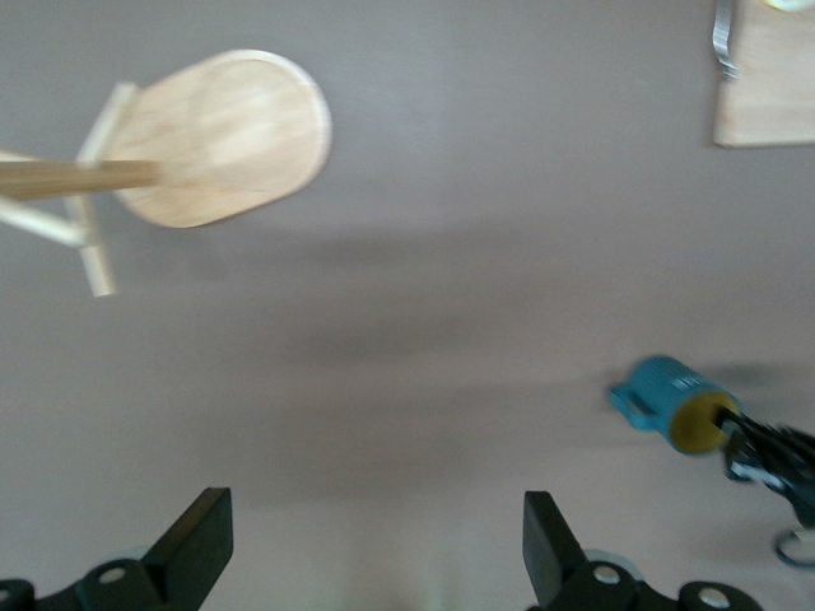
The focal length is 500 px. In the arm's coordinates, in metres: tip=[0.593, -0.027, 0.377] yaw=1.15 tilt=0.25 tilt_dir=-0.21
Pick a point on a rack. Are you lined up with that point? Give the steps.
Rack: pixel (217, 134)
Going straight down, the gripper lands at: (381, 253)
Gap right in the image ≈ -0.152 m
Gap up in the image ≈ 0.124 m
Image right, in the arm's axes = (cos(yaw), sin(yaw)) = (cos(1.15), sin(1.15)) = (0.408, 0.913)
Image up, in the arm's axes = (-sin(yaw), cos(yaw)) = (-0.913, 0.408)
Move = gap right × image right + gap up × image up = -0.152 × (0.408, 0.913) + 0.124 × (-0.913, 0.408) = (-0.175, -0.088) m
Goal = tip + move = (0.593, -0.027) + (-0.175, -0.088) = (0.418, -0.115) m
Distance to move = √((-0.175)² + (-0.088)²) = 0.196 m
Lined up (within 0.02 m)? 0.196 ≥ 0.02, so no
